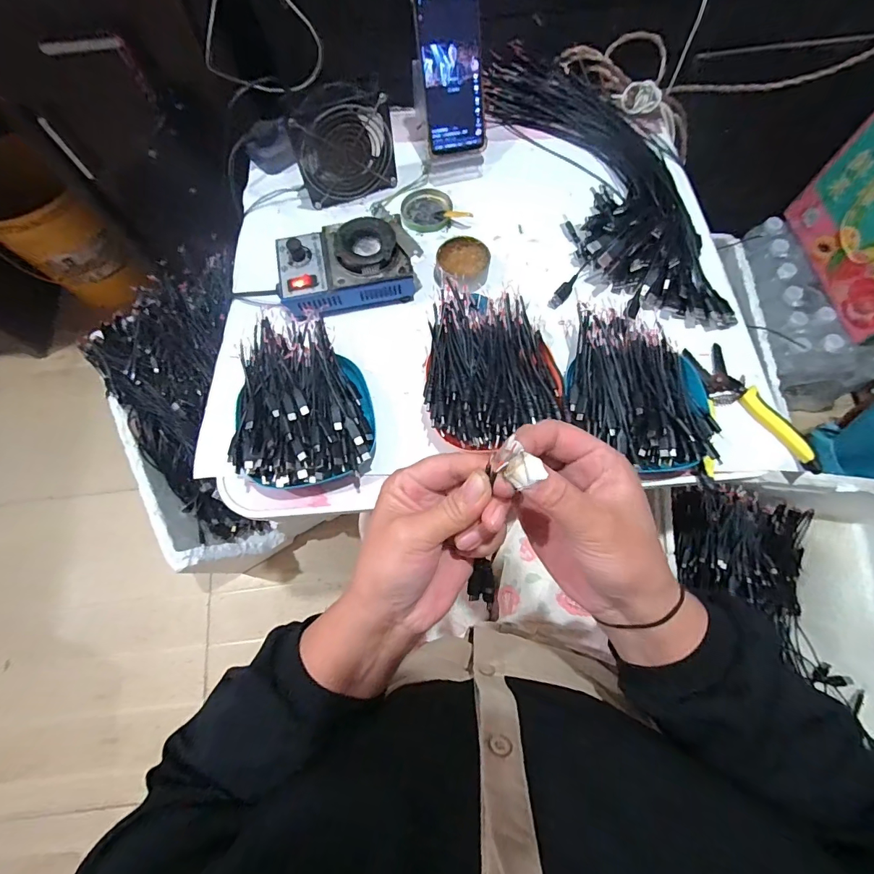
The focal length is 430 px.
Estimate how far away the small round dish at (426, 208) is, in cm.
57.2
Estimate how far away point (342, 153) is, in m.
0.513
